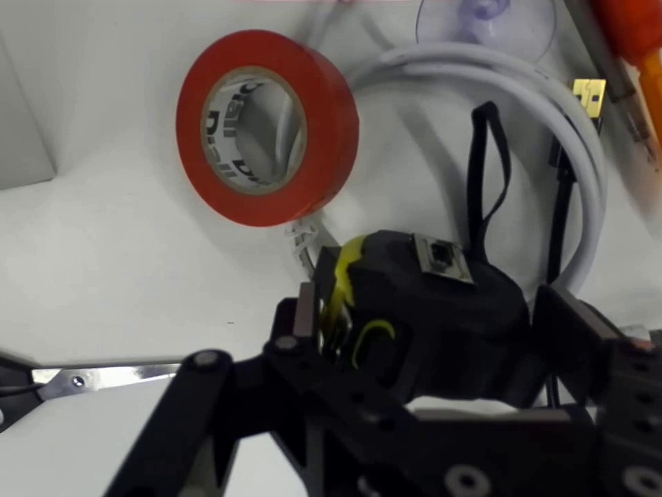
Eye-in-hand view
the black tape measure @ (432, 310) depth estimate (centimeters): 14.3
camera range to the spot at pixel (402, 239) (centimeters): 17.4
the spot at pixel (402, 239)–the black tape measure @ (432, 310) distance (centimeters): 3.8
